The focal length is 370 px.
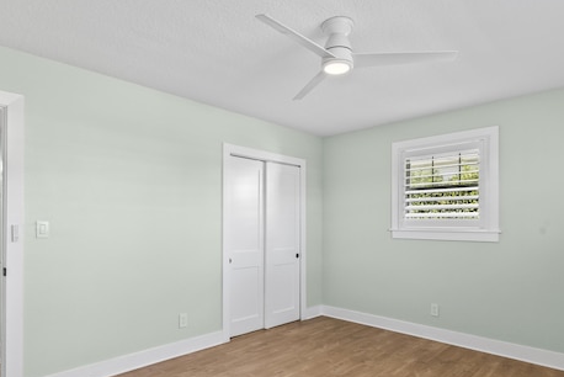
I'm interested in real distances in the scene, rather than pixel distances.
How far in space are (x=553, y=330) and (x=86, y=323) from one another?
414 centimetres

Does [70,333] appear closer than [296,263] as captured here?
Yes

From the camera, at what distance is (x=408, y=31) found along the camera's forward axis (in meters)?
2.46

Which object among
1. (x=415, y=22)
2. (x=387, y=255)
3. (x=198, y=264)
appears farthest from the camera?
(x=387, y=255)

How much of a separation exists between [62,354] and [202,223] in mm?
1668

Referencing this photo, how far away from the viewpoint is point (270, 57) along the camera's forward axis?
9.24 ft

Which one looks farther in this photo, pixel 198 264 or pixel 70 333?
pixel 198 264

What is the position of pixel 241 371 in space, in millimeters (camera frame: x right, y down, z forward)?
(-357, 1627, 3146)

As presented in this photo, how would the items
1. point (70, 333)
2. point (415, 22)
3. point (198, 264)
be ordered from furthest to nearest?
point (198, 264)
point (70, 333)
point (415, 22)

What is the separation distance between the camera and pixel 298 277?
194 inches

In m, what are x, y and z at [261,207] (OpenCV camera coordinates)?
(-0.26, 0.25, 4.58)

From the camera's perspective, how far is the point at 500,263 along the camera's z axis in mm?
3699

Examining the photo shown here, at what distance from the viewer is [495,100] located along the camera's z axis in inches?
151

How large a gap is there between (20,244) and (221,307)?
1998 millimetres

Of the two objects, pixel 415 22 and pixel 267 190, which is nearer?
pixel 415 22

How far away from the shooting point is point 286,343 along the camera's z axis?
12.9 ft

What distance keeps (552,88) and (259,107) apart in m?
2.81

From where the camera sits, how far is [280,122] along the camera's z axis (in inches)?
183

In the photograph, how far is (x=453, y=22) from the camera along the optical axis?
2377mm

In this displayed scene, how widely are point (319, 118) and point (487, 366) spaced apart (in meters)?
3.08

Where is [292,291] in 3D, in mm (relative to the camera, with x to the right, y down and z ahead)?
(138, 1386, 4835)

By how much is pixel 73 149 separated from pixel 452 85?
131 inches

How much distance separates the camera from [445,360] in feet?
11.4
